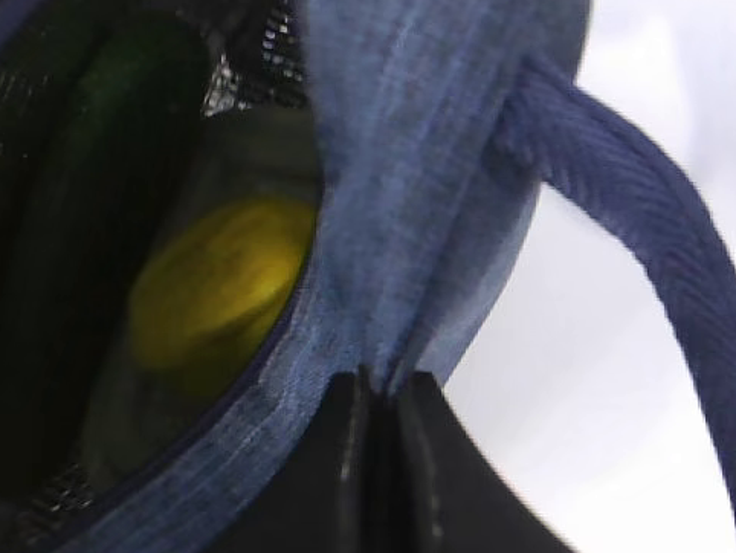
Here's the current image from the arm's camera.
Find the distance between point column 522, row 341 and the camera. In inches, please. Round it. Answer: Around 12 inches
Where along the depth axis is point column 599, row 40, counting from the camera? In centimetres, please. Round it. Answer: Around 31 centimetres
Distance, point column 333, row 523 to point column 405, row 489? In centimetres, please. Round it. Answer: Around 2 centimetres
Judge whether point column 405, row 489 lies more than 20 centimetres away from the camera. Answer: No
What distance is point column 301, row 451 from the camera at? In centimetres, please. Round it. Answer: Around 9 centimetres
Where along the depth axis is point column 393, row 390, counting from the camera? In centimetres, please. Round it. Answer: Around 11 centimetres
